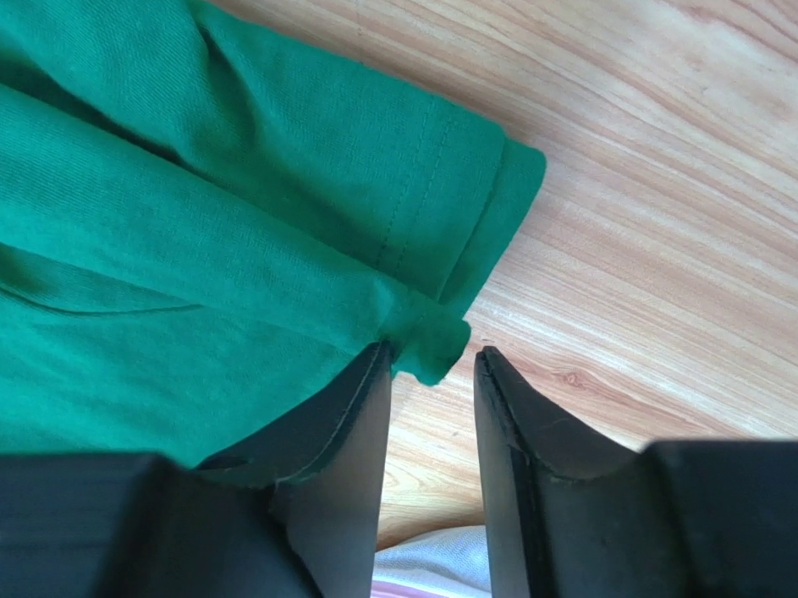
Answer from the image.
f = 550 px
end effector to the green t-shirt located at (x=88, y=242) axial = 14mm.
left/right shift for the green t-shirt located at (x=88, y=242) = Left: 86mm.
